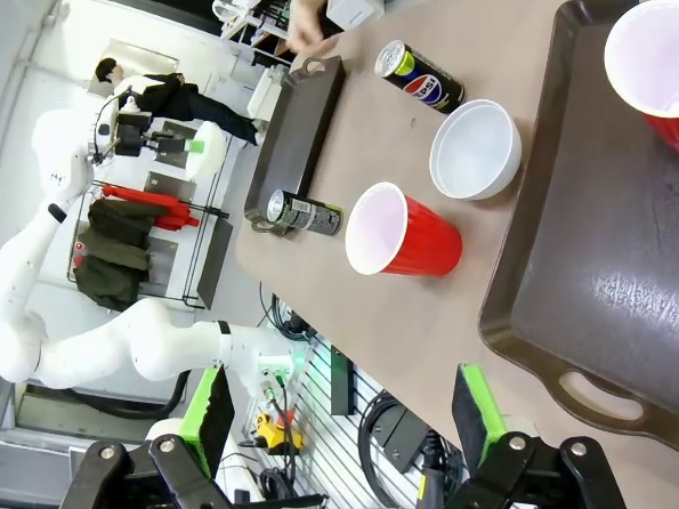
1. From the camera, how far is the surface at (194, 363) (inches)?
35.3 inches
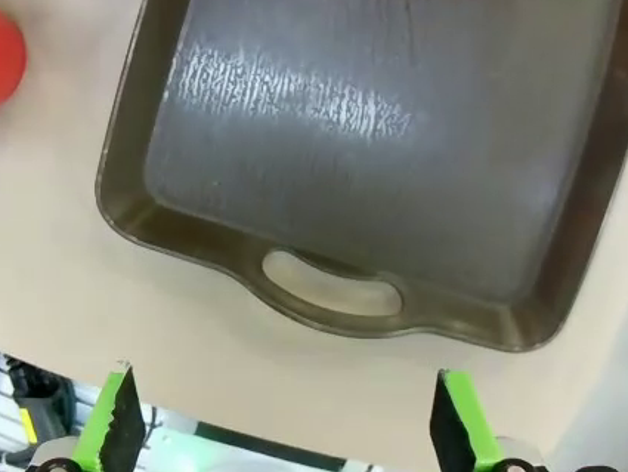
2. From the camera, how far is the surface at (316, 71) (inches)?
11.3 inches
